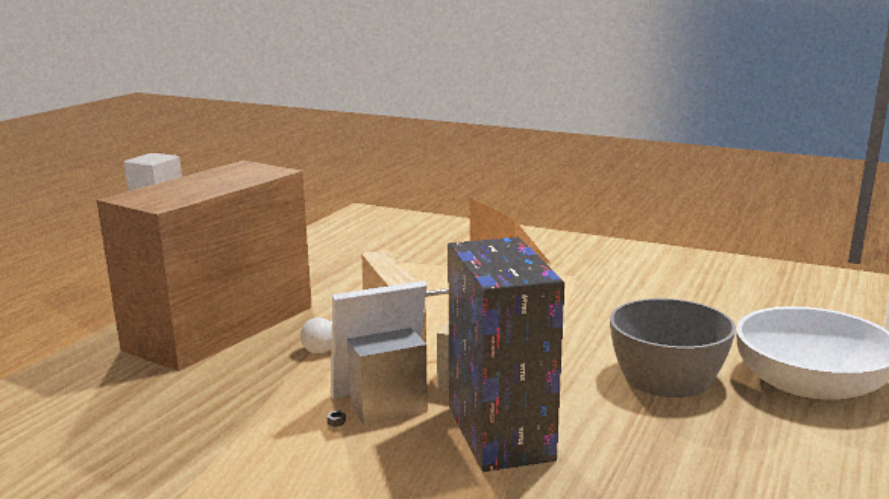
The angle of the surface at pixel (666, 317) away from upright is 12°.
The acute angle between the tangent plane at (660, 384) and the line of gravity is 23°.
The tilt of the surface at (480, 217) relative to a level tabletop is 90°.
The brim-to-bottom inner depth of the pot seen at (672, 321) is 2 inches.
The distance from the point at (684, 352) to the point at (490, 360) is 7 inches.
